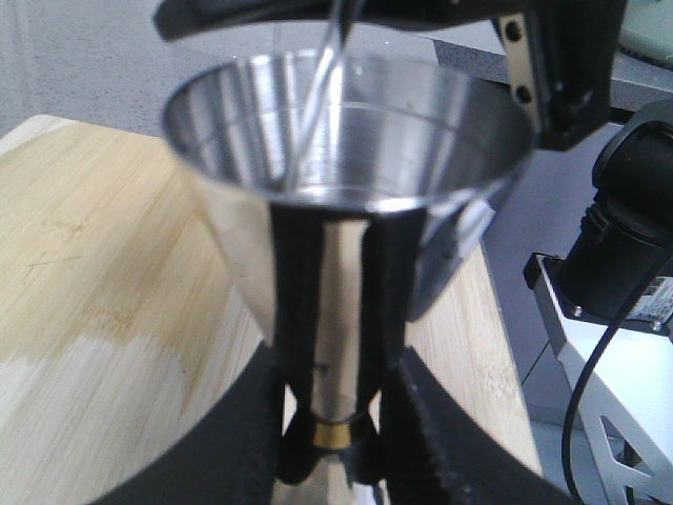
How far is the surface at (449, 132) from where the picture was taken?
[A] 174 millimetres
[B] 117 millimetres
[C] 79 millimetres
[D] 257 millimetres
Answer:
[B] 117 millimetres
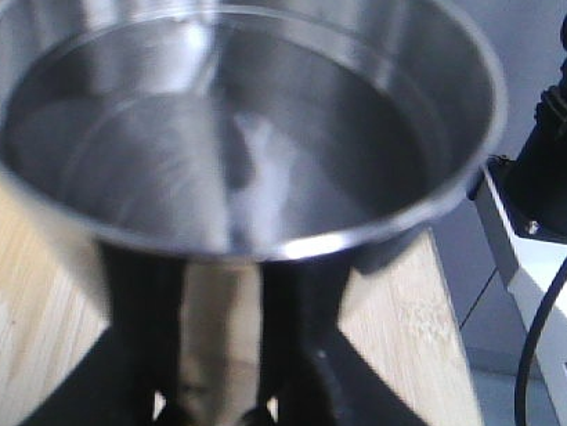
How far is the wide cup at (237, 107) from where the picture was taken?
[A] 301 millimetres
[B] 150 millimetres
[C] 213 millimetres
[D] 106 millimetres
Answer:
[D] 106 millimetres
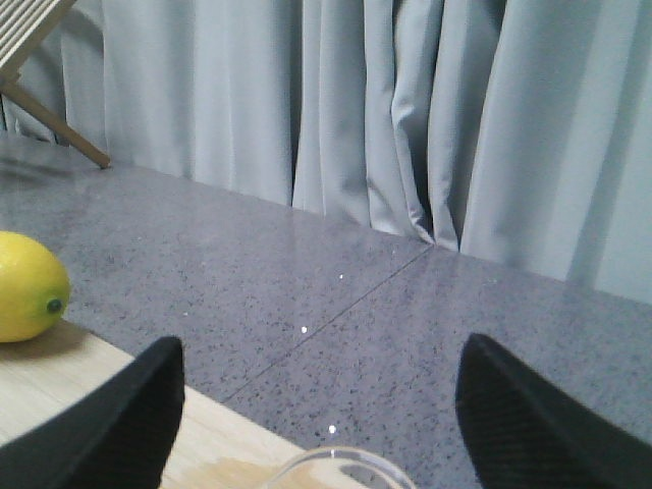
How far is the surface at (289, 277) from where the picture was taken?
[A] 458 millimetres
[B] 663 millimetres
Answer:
[A] 458 millimetres
